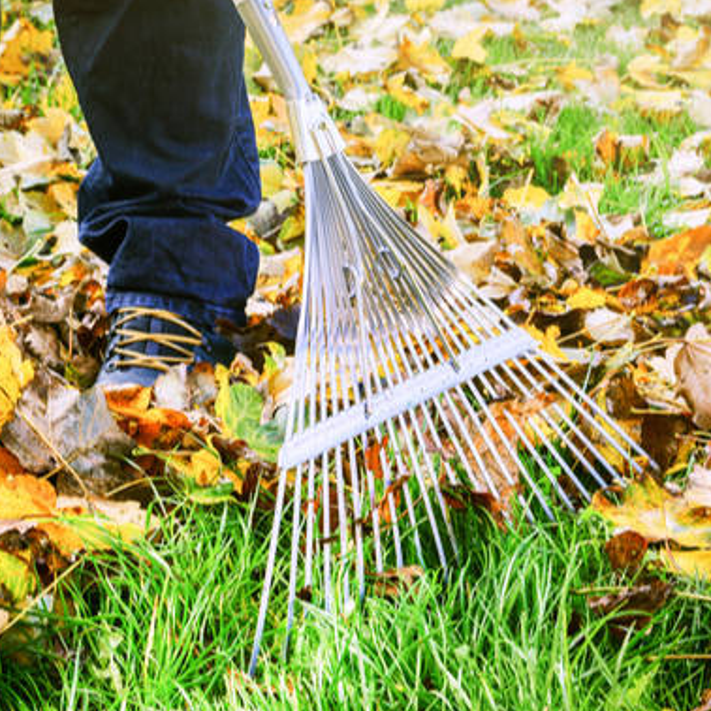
Q1. Range to the yellow leaf at x=663, y=516?
A1. 111 centimeters

